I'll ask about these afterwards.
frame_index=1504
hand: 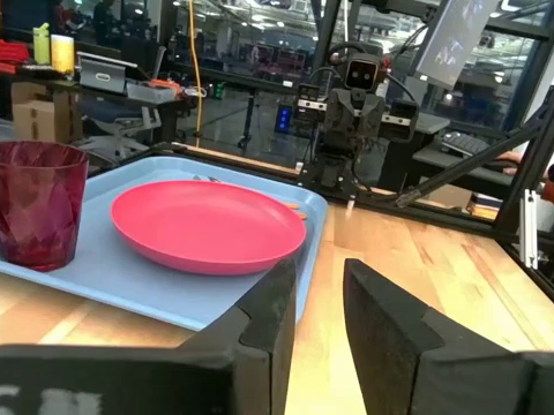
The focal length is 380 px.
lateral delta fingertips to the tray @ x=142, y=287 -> left: 0.159 metres
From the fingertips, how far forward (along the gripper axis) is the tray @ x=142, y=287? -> roughly 0.242 metres
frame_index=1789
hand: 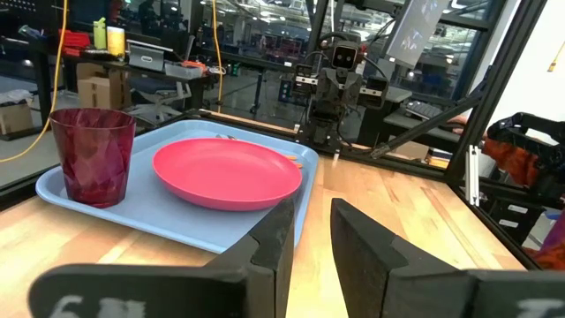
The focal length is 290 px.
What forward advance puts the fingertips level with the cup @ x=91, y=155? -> roughly 0.228 metres
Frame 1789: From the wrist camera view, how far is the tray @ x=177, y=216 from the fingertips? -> roughly 0.336 metres
